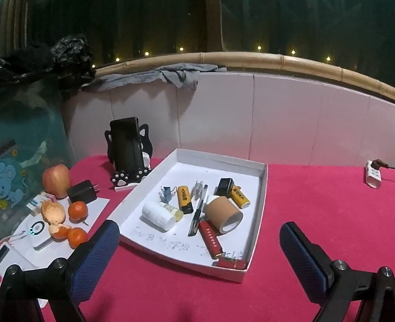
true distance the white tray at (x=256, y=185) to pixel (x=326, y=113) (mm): 290
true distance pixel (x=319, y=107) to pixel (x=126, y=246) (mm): 567
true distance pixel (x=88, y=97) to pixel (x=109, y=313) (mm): 544
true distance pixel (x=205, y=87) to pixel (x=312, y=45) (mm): 463
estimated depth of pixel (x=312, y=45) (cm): 51.8
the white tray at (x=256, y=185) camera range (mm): 449
